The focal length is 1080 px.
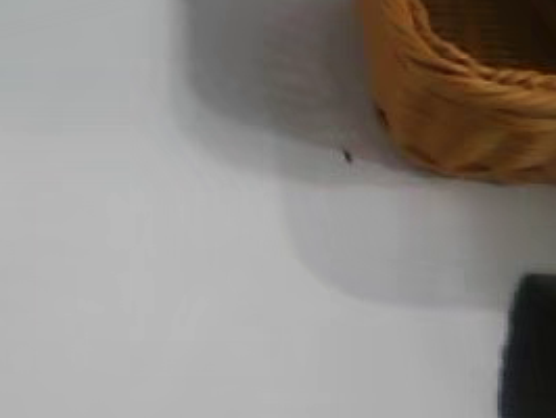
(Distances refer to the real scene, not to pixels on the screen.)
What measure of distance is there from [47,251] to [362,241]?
13.2 centimetres

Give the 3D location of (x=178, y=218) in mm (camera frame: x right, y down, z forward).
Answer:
(-41, 4, 447)

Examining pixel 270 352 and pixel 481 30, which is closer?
pixel 270 352

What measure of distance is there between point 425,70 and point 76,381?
0.172m

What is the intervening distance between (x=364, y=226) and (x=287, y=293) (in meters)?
0.050

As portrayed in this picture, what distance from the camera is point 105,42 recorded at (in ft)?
1.608

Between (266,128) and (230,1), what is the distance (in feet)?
0.257

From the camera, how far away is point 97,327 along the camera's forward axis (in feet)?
1.348

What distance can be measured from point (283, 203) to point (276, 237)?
0.69 inches

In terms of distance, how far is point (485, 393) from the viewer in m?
0.437

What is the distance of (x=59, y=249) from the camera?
1.395 feet

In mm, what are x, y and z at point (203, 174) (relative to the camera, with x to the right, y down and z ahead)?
(-32, -15, 462)

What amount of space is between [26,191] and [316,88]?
0.147 metres

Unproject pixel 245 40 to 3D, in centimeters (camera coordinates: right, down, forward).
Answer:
(-1.5, -8.0, 51.1)

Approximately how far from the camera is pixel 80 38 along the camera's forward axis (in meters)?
0.488

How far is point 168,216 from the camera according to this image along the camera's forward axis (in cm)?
44.6

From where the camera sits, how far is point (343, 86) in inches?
20.03

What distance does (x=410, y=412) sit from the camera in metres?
0.424

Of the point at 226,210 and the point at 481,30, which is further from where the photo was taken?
the point at 481,30

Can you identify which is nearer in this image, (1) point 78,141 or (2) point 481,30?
(1) point 78,141

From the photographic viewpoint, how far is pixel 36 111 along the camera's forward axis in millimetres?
459
